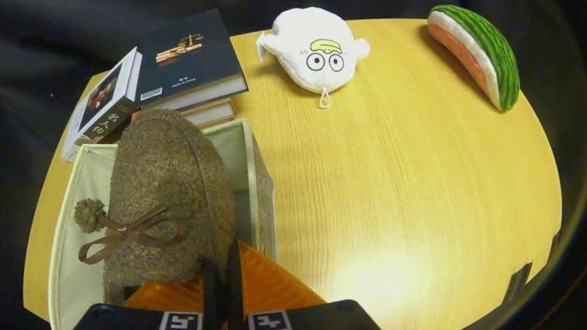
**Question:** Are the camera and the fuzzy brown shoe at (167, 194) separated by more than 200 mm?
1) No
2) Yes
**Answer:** 1

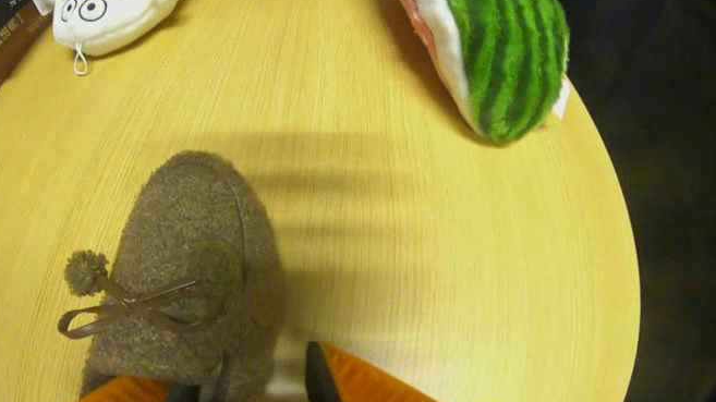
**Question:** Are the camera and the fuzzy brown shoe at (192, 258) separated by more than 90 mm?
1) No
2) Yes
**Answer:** 2

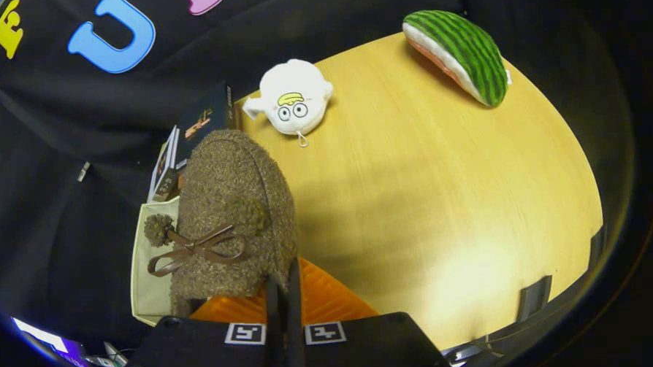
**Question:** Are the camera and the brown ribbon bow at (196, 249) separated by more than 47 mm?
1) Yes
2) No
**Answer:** 1

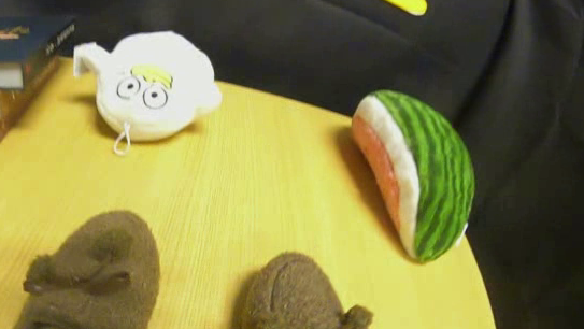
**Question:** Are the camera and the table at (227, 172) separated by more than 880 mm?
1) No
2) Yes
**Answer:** 1

